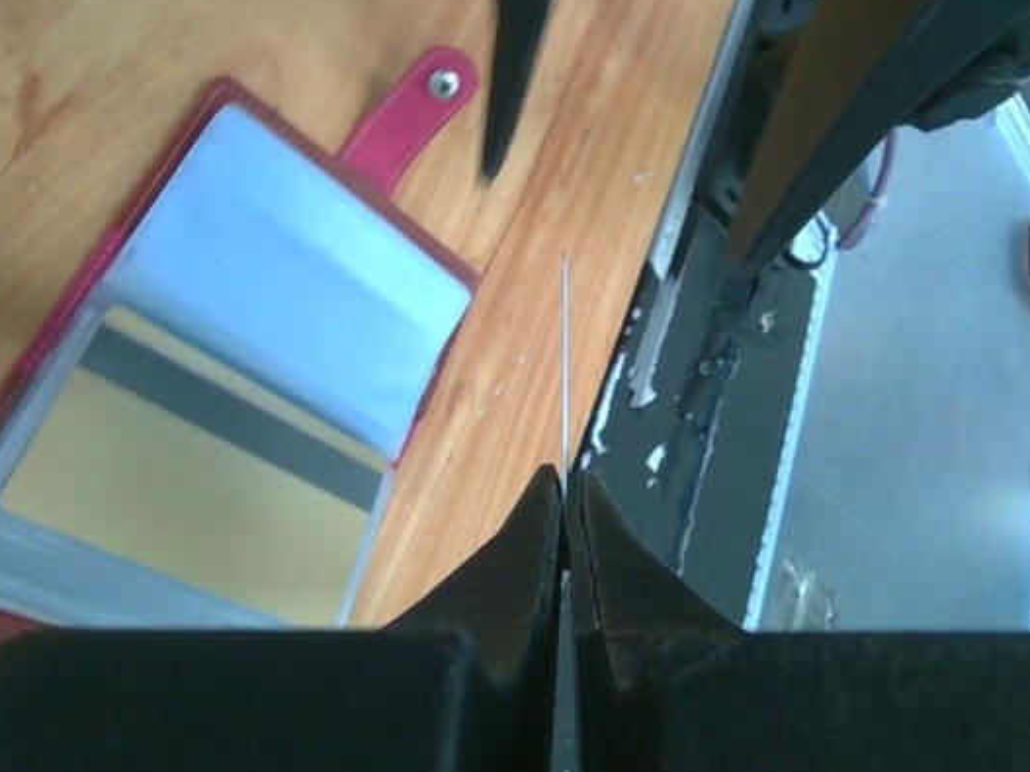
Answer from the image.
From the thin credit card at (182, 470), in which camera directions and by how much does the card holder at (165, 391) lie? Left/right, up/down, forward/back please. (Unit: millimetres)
5 to the left; 19 up; 2 forward
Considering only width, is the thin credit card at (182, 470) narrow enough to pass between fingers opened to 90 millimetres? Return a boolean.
true
